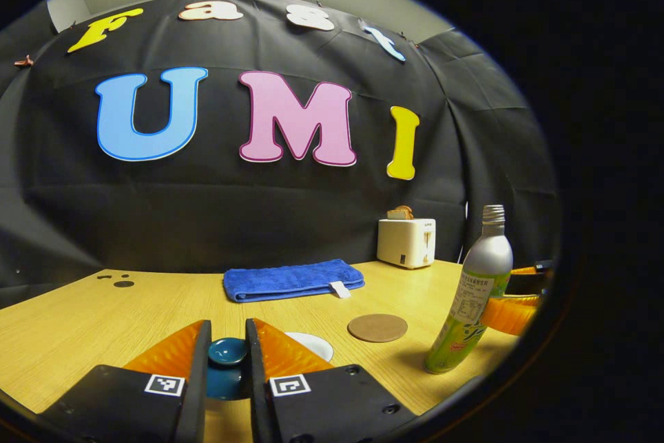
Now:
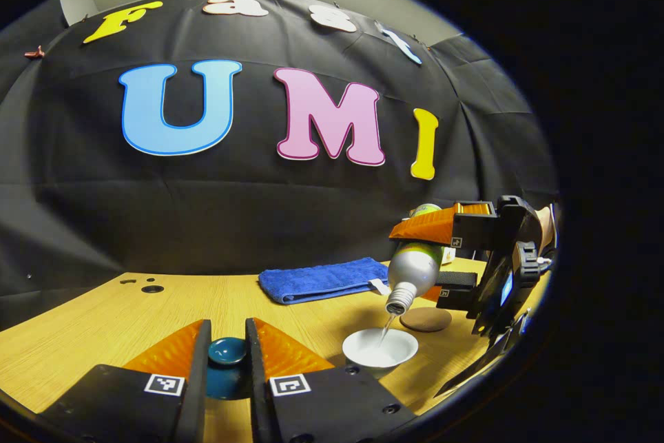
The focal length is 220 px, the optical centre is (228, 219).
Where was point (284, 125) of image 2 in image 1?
[247, 128]
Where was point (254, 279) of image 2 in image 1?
[220, 278]
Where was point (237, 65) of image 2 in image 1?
[204, 72]
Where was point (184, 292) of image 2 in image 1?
[153, 288]
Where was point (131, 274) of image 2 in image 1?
[108, 271]
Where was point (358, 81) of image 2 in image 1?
[329, 81]
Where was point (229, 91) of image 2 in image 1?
[194, 98]
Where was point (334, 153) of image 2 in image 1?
[299, 155]
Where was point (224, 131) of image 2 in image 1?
[188, 137]
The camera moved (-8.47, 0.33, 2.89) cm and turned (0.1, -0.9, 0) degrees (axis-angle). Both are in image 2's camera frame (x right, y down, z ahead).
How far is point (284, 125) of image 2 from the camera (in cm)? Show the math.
In image 1: (247, 128)
Lens distortion: too large to triangulate
Depth by eye ≈ 52.0 cm
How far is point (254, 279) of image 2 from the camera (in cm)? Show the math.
In image 1: (220, 278)
Lens distortion: too large to triangulate
Depth by eye ≈ 59.5 cm
